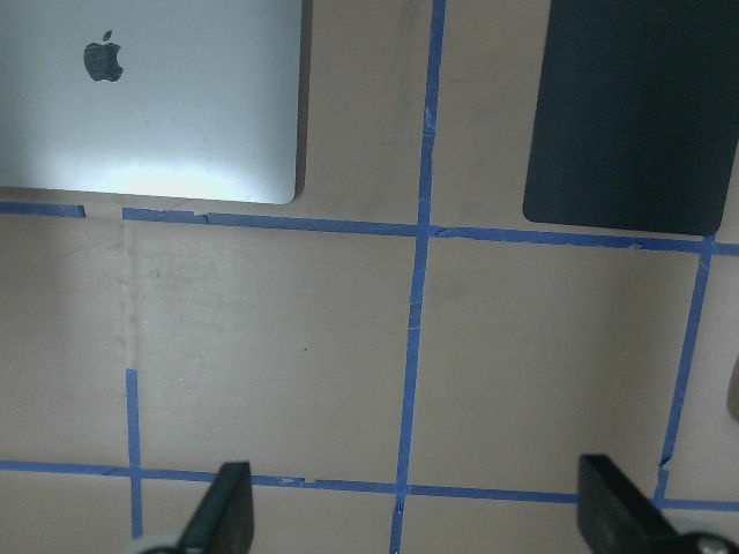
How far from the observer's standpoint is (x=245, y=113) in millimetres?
420

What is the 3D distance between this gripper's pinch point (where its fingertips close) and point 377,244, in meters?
0.30

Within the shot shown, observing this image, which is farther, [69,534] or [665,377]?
[69,534]

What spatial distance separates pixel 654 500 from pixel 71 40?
0.64 metres

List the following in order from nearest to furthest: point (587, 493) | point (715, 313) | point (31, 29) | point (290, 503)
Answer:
point (587, 493) → point (31, 29) → point (715, 313) → point (290, 503)

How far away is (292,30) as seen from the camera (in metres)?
0.41

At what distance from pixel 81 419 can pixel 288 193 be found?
283mm

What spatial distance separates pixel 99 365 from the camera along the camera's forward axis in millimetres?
472

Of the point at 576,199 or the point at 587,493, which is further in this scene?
the point at 576,199

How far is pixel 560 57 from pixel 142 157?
13.35 inches

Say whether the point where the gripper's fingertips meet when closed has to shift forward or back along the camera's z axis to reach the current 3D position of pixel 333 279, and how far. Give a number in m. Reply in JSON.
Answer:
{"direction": "forward", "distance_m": 0.294}

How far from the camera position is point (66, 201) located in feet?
1.45

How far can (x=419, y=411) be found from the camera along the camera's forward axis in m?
0.48

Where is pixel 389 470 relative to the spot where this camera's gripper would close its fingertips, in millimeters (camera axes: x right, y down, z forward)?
(1, 122, 332)

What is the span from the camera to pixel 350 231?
44.5cm

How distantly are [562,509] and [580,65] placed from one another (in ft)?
1.29

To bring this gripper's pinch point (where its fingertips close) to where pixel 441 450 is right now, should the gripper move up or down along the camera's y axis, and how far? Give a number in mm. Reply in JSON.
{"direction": "down", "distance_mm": 102}

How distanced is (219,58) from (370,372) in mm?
285

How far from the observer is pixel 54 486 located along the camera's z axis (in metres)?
0.50

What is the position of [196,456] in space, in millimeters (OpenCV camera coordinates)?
(-165, 168, 490)

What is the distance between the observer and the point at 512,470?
491 mm

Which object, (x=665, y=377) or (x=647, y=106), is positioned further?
(x=665, y=377)

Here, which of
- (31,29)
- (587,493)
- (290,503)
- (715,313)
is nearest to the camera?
(587,493)

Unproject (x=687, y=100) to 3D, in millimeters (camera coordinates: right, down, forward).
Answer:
(245, -136, 418)

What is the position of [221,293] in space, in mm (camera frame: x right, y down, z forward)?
(-133, 18, 457)

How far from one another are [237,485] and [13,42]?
17.23 inches

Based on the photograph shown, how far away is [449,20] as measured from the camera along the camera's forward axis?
410 millimetres
